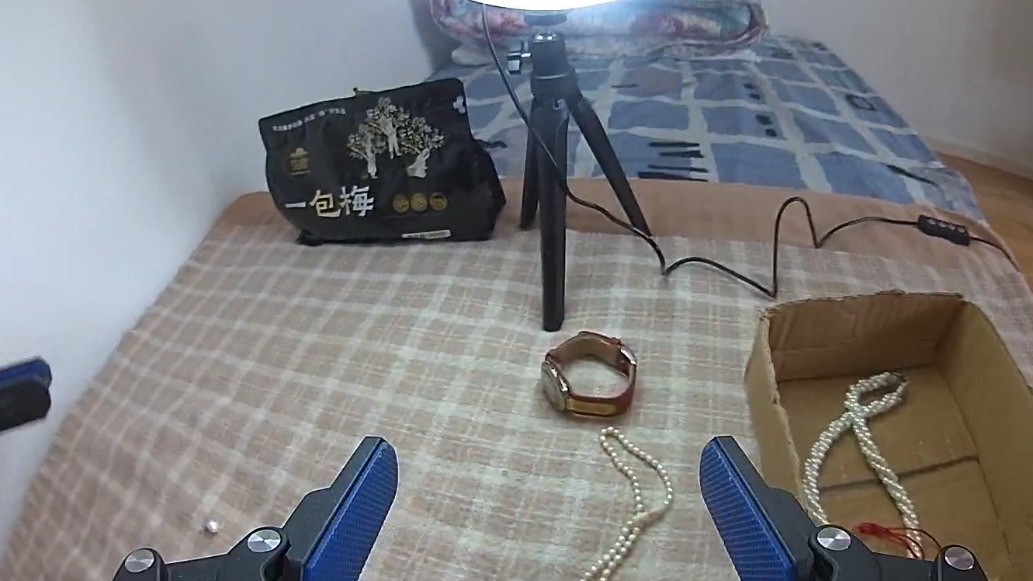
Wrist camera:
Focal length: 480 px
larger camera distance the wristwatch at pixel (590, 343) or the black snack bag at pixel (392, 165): the black snack bag
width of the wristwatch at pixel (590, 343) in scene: 0.06 m
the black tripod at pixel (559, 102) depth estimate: 0.30 m
